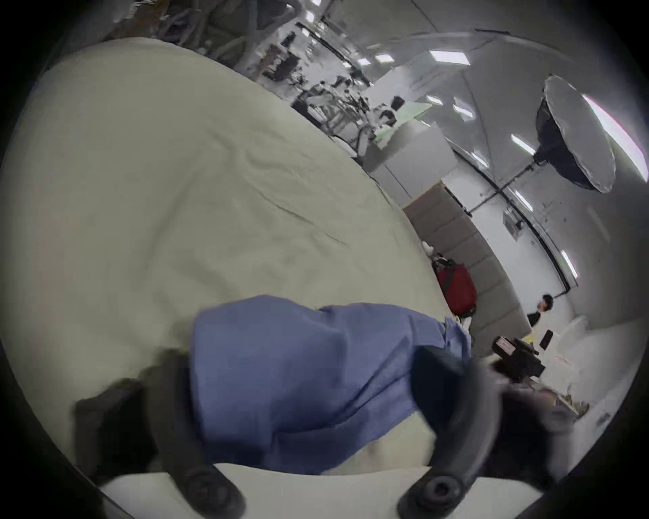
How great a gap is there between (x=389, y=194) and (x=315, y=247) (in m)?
3.577

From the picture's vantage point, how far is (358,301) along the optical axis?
22.7cm

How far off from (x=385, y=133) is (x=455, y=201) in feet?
9.335

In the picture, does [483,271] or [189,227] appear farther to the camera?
[483,271]

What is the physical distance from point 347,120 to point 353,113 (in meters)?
0.407

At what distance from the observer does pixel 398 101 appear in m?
2.164

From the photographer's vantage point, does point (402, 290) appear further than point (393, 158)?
No

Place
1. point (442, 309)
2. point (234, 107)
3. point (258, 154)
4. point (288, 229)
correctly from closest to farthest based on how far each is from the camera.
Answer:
point (288, 229) < point (258, 154) < point (234, 107) < point (442, 309)

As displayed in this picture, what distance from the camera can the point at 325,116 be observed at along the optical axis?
3.193m

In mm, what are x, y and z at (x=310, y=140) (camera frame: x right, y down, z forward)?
(-44, -372, 524)

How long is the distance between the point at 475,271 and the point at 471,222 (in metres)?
0.307

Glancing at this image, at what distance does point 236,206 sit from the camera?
0.162 m

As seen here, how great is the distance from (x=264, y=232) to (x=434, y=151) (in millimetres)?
3664

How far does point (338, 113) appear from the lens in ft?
10.257

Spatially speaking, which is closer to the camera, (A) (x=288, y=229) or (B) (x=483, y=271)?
(A) (x=288, y=229)

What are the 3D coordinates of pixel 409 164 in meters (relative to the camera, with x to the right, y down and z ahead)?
(1.482, -1.679, 2.889)

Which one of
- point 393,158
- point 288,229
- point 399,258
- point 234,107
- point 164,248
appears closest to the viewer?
point 164,248

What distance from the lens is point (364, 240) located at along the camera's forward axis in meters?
0.358

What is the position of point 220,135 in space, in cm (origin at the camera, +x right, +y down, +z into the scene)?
(-14.1, -16.9, 20.0)

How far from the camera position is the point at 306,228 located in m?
0.228

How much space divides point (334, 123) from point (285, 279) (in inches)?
166.77

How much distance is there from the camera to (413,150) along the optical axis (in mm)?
2704

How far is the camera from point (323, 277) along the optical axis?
202 millimetres
